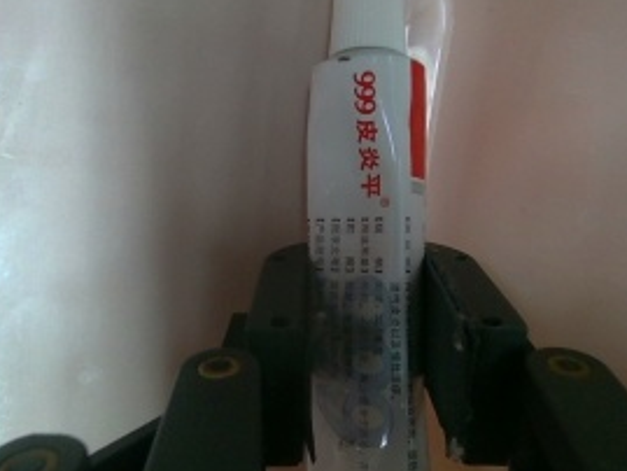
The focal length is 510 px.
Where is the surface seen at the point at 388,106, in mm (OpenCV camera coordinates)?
(13, -23, 90)

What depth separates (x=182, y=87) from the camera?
0.333ft

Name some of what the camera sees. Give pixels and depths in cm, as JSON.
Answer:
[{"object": "white tube", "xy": [364, 150], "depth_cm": 9.1}]

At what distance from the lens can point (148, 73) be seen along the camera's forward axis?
9.9cm

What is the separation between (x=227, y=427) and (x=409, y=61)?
0.068m

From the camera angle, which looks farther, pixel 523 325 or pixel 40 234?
pixel 40 234

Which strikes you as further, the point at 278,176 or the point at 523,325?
the point at 278,176

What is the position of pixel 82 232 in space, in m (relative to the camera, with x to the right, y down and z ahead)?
(-0.046, -0.001, 0.100)

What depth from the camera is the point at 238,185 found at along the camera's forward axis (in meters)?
0.109

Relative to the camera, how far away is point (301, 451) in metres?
0.076

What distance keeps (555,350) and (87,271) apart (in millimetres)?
86

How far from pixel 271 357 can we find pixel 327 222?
0.029 metres

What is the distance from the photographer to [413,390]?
9.4 centimetres

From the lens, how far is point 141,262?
0.345 ft

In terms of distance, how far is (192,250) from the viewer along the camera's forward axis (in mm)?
109

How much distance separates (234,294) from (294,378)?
0.043 metres

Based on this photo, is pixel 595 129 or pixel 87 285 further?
pixel 595 129

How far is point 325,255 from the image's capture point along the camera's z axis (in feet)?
0.306
